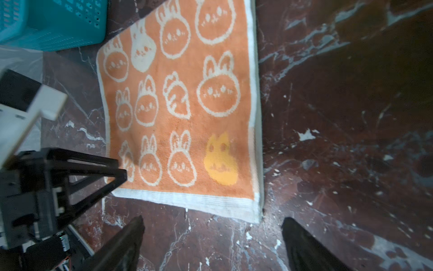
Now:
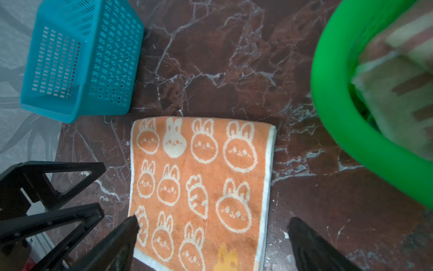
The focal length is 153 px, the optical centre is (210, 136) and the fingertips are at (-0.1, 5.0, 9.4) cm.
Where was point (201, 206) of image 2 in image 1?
[181, 105]
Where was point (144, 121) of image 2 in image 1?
[109, 41]
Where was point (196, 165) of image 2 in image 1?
[170, 63]
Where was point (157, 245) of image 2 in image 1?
[145, 172]
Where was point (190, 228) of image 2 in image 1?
[175, 137]
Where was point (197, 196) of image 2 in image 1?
[175, 95]
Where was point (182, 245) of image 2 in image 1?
[170, 159]
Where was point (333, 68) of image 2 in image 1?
out of view
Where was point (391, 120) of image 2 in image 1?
out of view
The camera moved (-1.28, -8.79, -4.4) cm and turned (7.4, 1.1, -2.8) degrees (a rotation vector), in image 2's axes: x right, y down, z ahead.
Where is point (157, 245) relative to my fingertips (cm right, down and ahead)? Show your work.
Same point in image 1: (145, 172)
Lens distortion: small, but non-square pixels can throw off triangulation
Estimated depth ≈ 25.9 cm
Right of the camera ≈ -9.0 cm
Down from the camera ≈ 17.3 cm
Offset = (right, down, depth) − fingertips = (-9.0, 17.3, 25.9) − (-0.1, 5.0, 9.4) = (-8.9, 12.3, 16.5) cm
Between the fingers? no
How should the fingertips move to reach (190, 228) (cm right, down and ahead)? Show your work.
Same point in image 1: (175, 137)
Lens distortion: small, but non-square pixels can throw off triangulation
Estimated depth ≈ 23.4 cm
Right of the camera ≈ -3.1 cm
Down from the camera ≈ 13.2 cm
Offset = (right, down, depth) − fingertips = (-3.1, 13.2, 23.4) − (-0.1, 5.0, 9.4) = (-3.0, 8.2, 14.0) cm
Between the fingers? no
